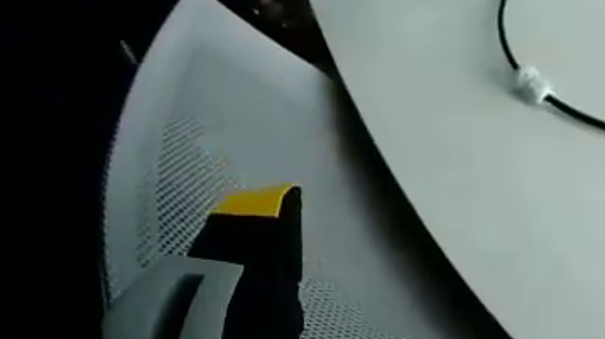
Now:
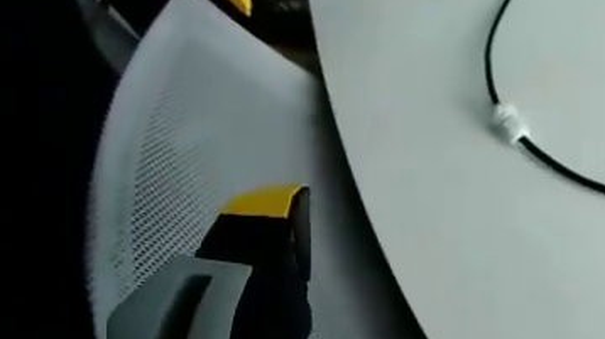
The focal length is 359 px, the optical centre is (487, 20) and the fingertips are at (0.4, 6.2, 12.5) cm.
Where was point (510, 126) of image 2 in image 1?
[535, 86]
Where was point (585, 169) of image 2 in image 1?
out of view
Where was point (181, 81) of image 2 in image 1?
[195, 80]
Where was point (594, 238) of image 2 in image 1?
out of view
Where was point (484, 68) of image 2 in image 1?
[499, 39]
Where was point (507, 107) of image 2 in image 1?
[529, 69]
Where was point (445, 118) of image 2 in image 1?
[467, 89]
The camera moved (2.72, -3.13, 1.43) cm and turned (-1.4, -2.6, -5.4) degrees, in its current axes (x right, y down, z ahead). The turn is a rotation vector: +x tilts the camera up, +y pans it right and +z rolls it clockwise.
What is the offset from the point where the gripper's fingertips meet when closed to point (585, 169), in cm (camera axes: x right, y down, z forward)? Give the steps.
In image 1: out of view, so can't triangulate
Estimated depth: about 23.5 cm
Right of the camera: about 7.1 cm
Down from the camera: about 10.7 cm
Offset = (right, down, depth) - fingertips = (7.1, 10.7, 23.5) - (0.4, 6.2, 12.5) = (6.7, 4.5, 11.0) cm
Between the fingers? no
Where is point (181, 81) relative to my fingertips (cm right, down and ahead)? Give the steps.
In image 1: (195, 80)
Lens distortion: too large to triangulate
Estimated depth: about 20.9 cm
Right of the camera: about -24.9 cm
Down from the camera: about 5.0 cm
Offset = (right, down, depth) - fingertips = (-24.9, 5.0, 20.9) - (0.4, 6.2, 12.5) = (-25.3, -1.2, 8.4) cm
Between the fingers? no
